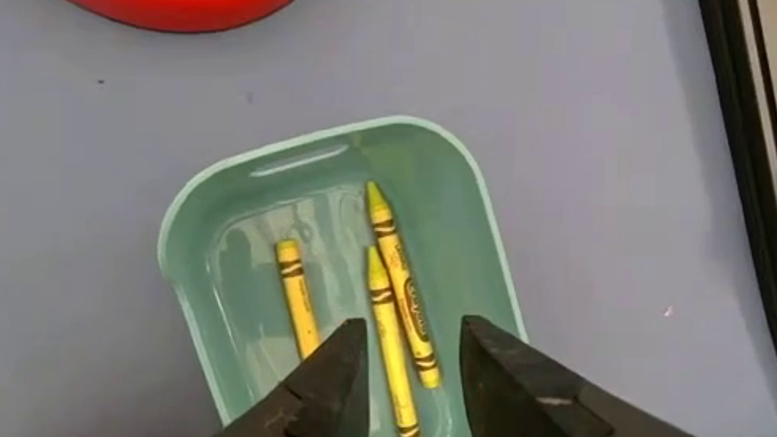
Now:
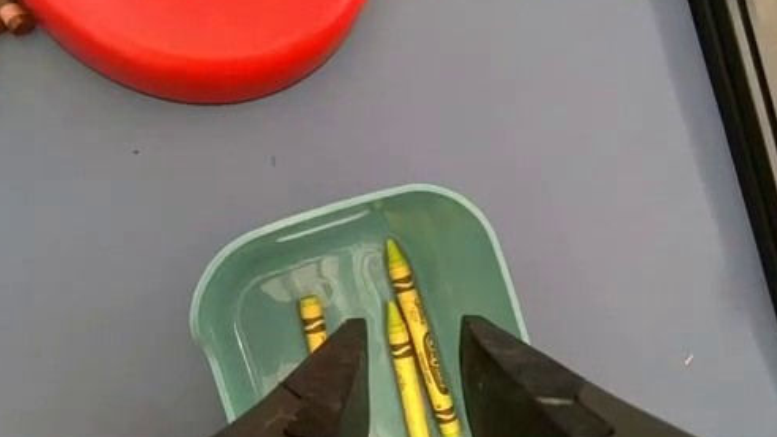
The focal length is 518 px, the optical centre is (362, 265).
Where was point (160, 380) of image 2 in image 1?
[130, 324]
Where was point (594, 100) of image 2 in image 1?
[585, 42]
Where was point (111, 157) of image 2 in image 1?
[73, 86]
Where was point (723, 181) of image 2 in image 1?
[712, 132]
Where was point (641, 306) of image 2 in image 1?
[624, 257]
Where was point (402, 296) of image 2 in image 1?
[383, 241]
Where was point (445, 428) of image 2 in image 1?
[425, 375]
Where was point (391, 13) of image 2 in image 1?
out of view
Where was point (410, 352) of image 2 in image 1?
[390, 298]
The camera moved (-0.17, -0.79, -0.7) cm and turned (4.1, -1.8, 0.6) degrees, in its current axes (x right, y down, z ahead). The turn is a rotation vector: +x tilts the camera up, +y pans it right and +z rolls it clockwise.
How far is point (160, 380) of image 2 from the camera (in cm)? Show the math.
Same point in image 1: (130, 324)
Lens distortion: small
Without the rotation = (130, 324) rotated by (-4.1, 1.8, -0.6) degrees = (148, 363)
Parallax in y = 363 − 380 = -17 px
Pixels from centre = 363 − 265 = 98 px
Depth = (focal length × move down − pixels from centre × move ahead) / parallax = (518 × (-0.79) − 98 × (-0.7)) / (-17) = (-409.22 − (-68.6)) / (-17) = -340.62 / (-17) = 20.0 cm
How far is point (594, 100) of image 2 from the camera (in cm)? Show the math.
Same point in image 1: (585, 42)
Lens distortion: small
Without the rotation = (585, 42) rotated by (-4.1, 1.8, -0.6) degrees = (596, 80)
Parallax in y = 80 − 100 = -20 px
Pixels from centre = 80 − 265 = -185 px
Depth = (focal length × move down − pixels from centre × move ahead) / parallax = (518 × (-0.79) − (-185) × (-0.7)) / (-20) = (-409.22 − 129.5) / (-20) = -538.72 / (-20) = 26.9 cm
